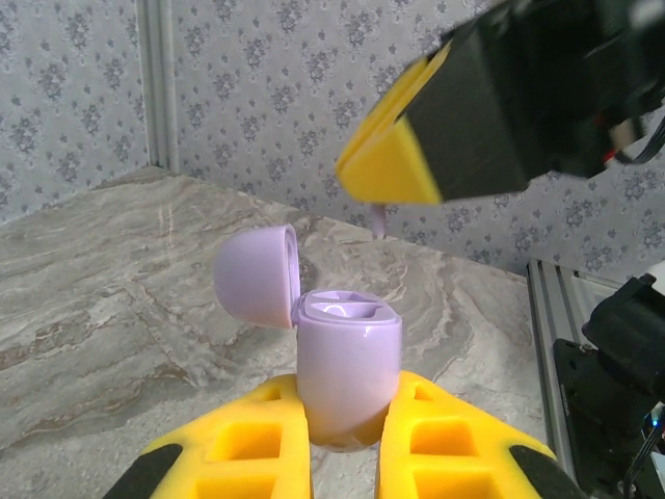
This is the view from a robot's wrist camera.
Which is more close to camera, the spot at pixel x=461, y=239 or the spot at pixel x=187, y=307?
spot at pixel x=187, y=307
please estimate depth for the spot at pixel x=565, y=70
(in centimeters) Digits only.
12.2
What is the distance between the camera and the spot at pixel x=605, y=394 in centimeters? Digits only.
37.0
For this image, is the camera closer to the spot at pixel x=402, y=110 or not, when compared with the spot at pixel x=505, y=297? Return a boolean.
true
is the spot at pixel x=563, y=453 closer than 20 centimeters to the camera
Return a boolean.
false
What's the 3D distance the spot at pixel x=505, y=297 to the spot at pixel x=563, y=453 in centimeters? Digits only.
24.4
